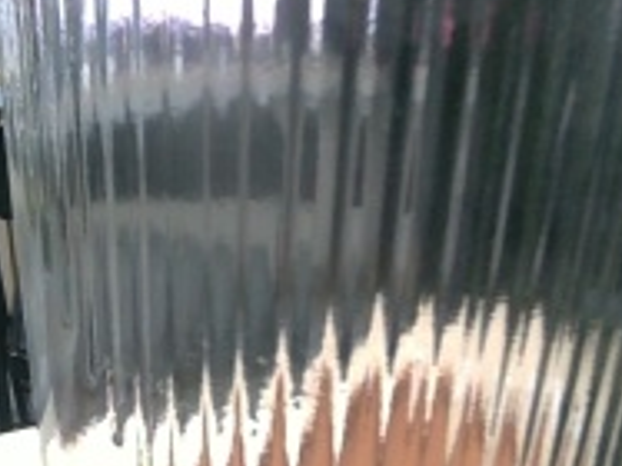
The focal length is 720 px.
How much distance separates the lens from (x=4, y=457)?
290mm

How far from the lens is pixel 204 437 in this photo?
5.3 cm

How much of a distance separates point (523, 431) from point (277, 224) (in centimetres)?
2.5

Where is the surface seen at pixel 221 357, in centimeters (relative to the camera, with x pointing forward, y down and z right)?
(5.1, 0.9, -0.7)

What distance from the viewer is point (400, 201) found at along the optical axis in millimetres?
48

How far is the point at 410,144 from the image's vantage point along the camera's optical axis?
0.153 ft

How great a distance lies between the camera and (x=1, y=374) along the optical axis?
1023mm

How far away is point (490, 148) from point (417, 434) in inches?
0.82

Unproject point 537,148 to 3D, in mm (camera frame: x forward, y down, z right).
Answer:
(48, -5, 14)

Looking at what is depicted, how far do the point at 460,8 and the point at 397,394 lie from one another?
2.6 cm

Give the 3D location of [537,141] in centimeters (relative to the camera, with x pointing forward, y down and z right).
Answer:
(4.8, -0.6, 1.4)

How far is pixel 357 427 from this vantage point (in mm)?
52

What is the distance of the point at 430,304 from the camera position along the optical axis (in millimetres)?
50

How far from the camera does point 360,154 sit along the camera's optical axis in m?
0.047

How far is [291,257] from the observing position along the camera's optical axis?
4.9 cm
